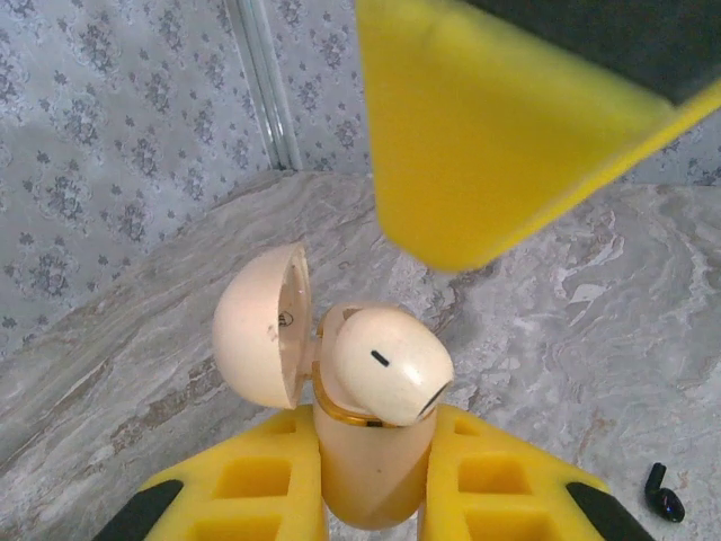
- So how far away from us is the point at column 273, row 356 in this picture? Roughly is fine. Spell it out.
- seven centimetres
- So how far away from us is the point at column 417, row 353 in this picture? Roughly is fine. Spell it out.
- six centimetres
- So how far away from us is the point at column 397, row 411 in this picture? Roughly is fine. Spell it out.
- six centimetres
- So how far away from us is the point at column 674, row 25 in this picture? Roughly is fine. Spell it out.
- four centimetres
- So how far away from us is the point at column 350, row 381 in this picture? Roughly is fine. Spell it out.
- six centimetres
- So how far away from us is the point at column 303, row 23 in this picture? Roughly is fine. Spell it out.
- sixty-seven centimetres
